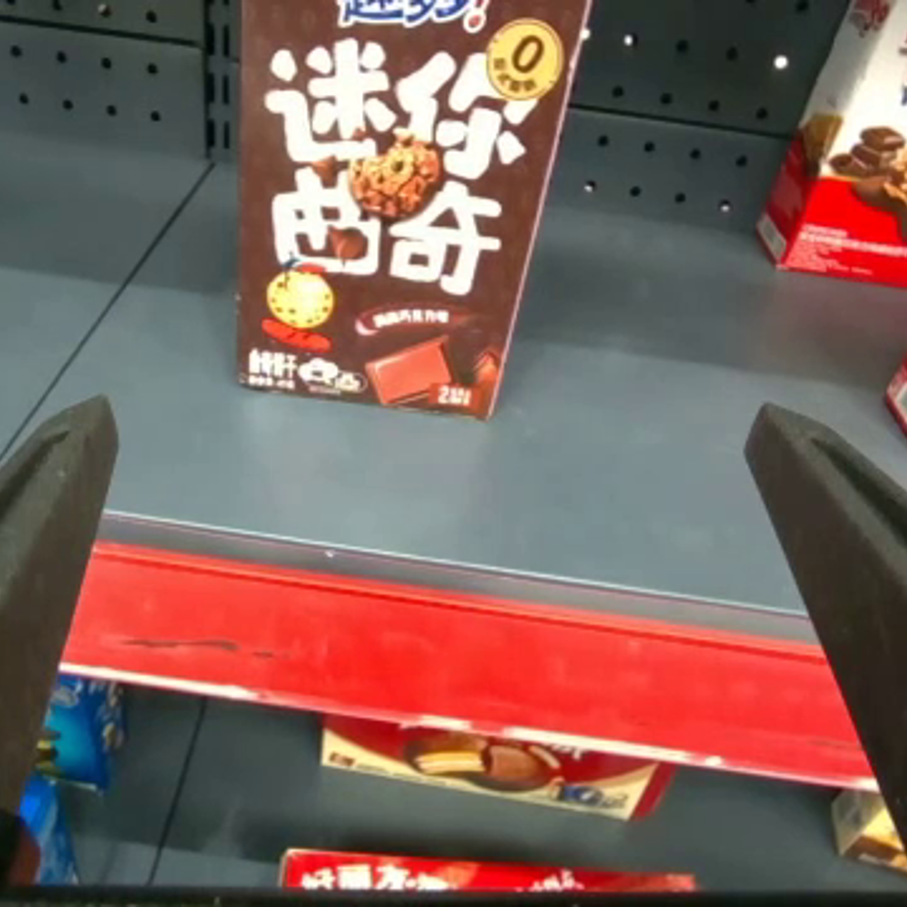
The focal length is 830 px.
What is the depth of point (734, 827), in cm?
62.4
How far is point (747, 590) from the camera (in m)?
0.237
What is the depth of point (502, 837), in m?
0.603
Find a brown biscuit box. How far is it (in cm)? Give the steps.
Position in the image: (396, 200)
Edge pixels: (239, 203), (536, 209)
Size in the image = sqrt((536 - 239)^2 + (209 - 203)^2) = 297 px
Real size: about 9.0 cm
Distance from the camera = focal length * real size / size in the image = 830 * 9.0 / 297 = 25.2 cm
